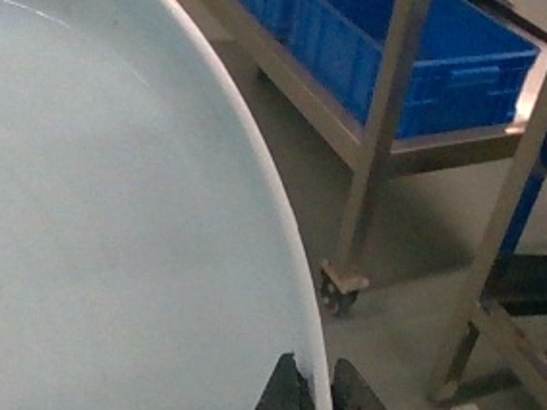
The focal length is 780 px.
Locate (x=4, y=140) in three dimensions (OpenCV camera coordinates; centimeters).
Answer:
(-4.6, -1.1, 12.9)

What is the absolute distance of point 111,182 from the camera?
0.396 feet

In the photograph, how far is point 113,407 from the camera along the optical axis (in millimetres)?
116

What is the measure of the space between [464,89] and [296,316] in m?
1.402

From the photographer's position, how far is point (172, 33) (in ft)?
0.330

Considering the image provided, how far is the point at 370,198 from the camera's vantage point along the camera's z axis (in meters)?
1.431

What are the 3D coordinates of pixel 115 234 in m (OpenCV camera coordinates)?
(-0.025, 0.005, 0.120)

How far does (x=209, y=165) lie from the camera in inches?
4.16

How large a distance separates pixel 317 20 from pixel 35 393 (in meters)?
1.509

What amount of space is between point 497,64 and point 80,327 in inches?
55.51

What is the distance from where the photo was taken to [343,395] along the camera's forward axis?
8.7cm

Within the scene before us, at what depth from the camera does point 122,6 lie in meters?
0.111

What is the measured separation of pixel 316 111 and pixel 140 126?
143.4cm

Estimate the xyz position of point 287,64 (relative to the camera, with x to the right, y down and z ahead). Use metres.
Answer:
(0.025, -0.298, 1.649)

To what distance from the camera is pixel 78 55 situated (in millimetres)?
125

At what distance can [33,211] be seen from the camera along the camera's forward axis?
125 mm
